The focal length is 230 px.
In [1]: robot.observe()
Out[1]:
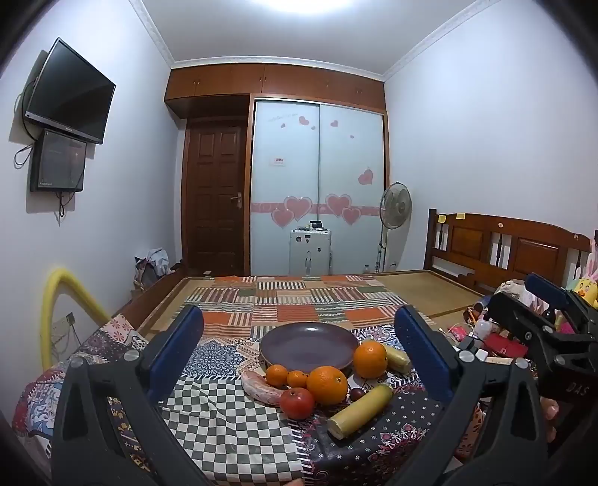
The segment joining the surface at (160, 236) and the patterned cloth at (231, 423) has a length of 2.51 meters.
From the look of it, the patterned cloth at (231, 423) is 0.23 meters from the camera.
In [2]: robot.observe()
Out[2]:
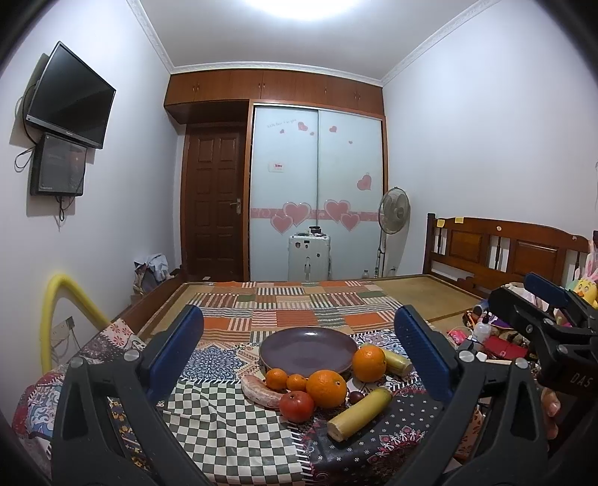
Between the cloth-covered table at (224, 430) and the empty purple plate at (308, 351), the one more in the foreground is the cloth-covered table.
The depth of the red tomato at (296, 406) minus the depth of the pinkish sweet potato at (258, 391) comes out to -0.05 meters.
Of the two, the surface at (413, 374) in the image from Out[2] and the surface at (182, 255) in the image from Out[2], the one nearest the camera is the surface at (413, 374) in the image from Out[2].
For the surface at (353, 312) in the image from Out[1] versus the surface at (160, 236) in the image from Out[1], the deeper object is the surface at (160, 236) in the image from Out[1].
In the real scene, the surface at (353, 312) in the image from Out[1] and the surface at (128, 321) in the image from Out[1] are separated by 0.97 meters, point to point.
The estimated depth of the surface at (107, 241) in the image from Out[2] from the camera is 1.23 meters.
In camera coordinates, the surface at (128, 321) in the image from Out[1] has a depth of 0.64 meters.
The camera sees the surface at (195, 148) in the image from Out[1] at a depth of 2.59 meters.
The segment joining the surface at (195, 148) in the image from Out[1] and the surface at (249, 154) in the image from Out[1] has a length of 1.03 meters.
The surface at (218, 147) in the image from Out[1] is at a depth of 2.63 meters.
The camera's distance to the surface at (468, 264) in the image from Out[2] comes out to 1.26 meters.
